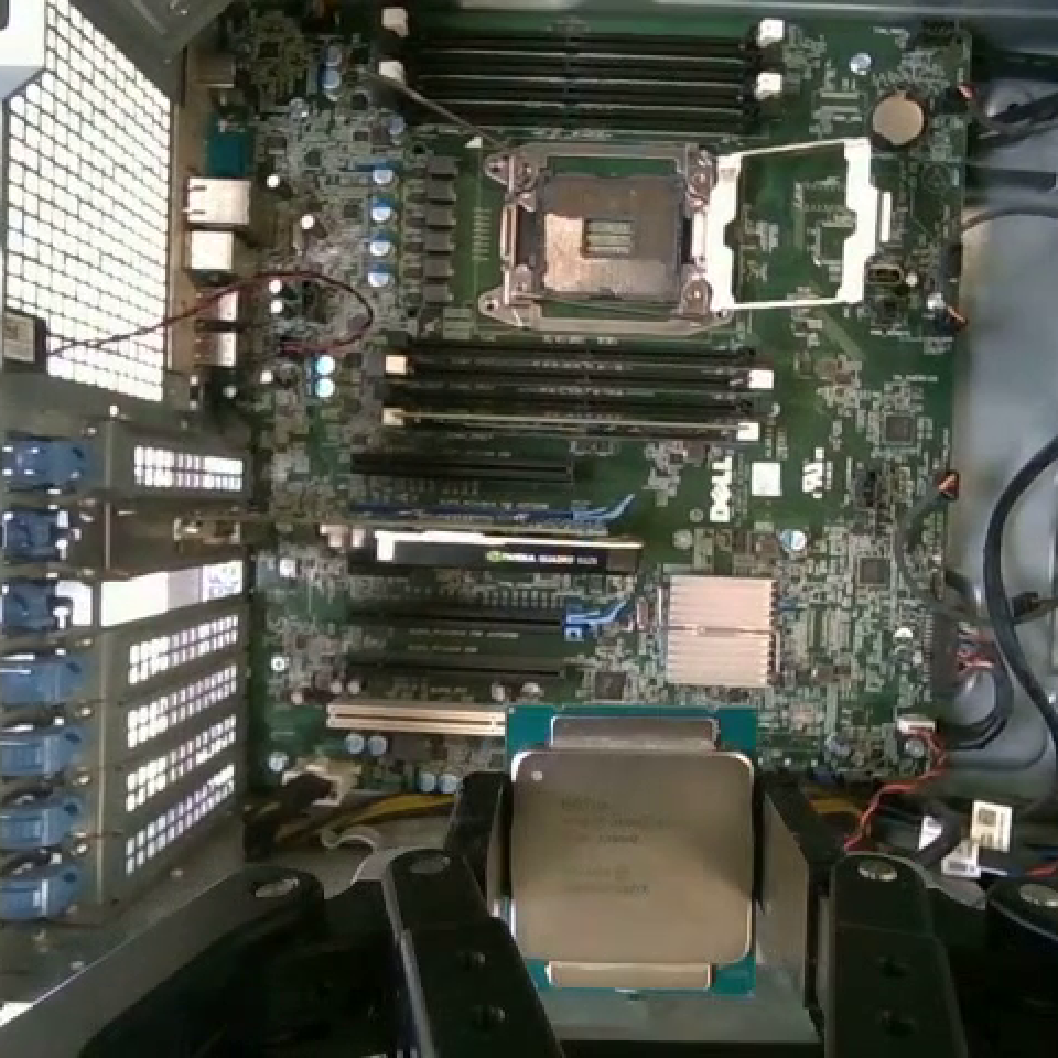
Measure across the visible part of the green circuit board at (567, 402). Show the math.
Actual size ≈ 28.8 cm
Edges: (253, 396), (951, 410)
Size in the image = √((951 − 253)² + (410 − 396)²) = 698 px
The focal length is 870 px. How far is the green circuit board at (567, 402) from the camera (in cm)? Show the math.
Depth = focal length × actual size ÷ size in the image = 870 × 28.8 ÷ 698 = 35.9 cm
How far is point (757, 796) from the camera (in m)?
0.15
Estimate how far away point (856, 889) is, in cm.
10.4
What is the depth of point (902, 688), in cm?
36.0
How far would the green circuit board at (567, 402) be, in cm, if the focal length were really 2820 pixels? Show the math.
Depth = focal length × actual size ÷ size in the image = 2820 × 28.8 ÷ 698 = 116.4 cm
